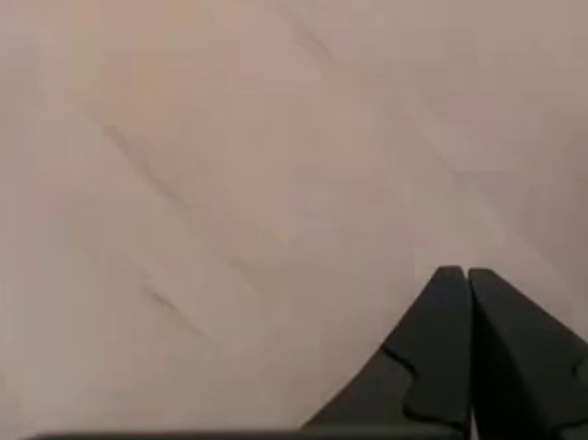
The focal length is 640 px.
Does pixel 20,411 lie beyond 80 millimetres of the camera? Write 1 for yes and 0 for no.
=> 1
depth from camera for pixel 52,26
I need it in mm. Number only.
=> 156
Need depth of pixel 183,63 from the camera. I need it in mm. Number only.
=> 145
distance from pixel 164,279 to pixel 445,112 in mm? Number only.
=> 66
